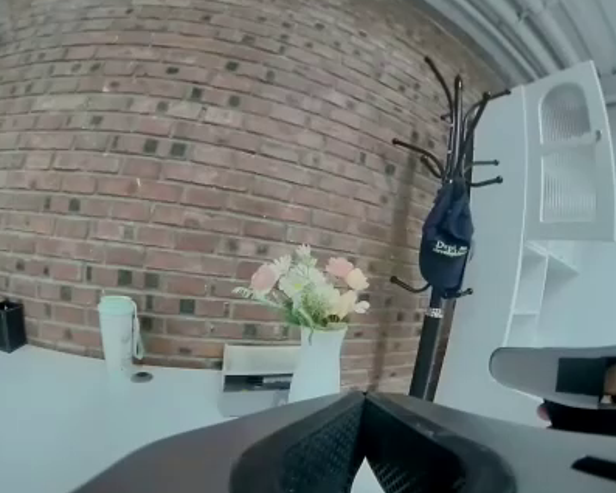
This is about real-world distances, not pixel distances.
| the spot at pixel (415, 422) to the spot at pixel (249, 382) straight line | 50.6 cm. |
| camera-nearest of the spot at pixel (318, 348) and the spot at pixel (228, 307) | The spot at pixel (318, 348). |
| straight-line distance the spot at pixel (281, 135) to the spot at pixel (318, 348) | 60.9 cm. |
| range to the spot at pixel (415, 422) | 6.3 cm. |
